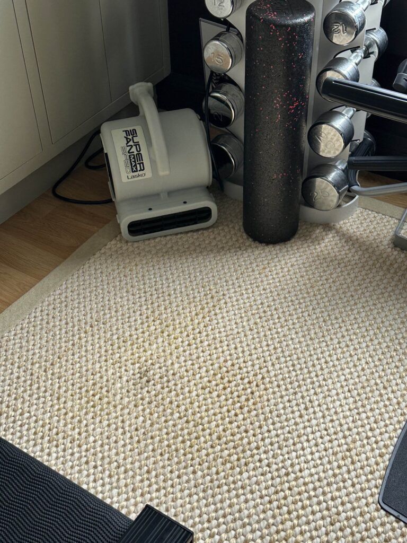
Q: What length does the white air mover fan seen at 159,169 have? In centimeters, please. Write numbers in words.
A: Thirty-six centimetres.
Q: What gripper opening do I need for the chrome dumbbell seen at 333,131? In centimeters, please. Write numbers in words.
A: Nine centimetres.
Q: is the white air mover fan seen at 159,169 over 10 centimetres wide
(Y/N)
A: Y.
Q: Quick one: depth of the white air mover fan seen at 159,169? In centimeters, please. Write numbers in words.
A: Two hundred six centimetres.
